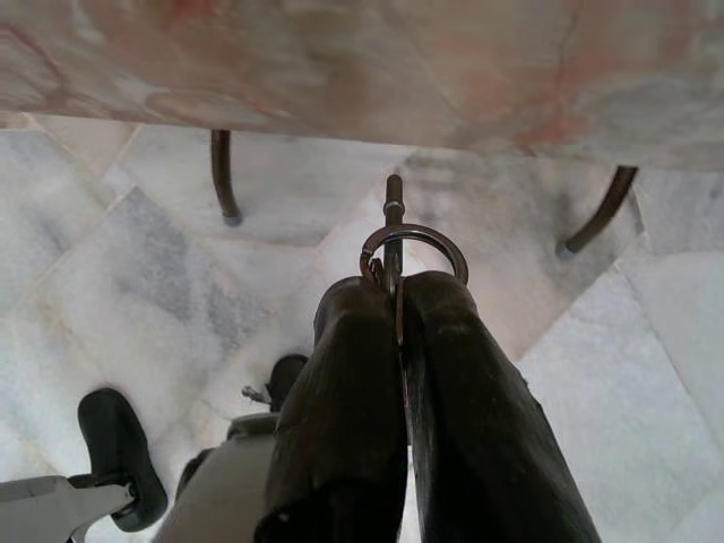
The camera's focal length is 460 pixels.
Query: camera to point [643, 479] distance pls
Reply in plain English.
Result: 653 millimeters, roughly.
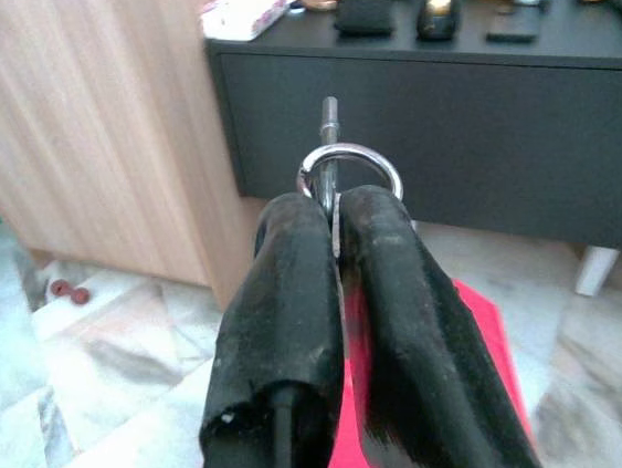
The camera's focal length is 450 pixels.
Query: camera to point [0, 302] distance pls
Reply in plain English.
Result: 1140 millimeters, roughly.
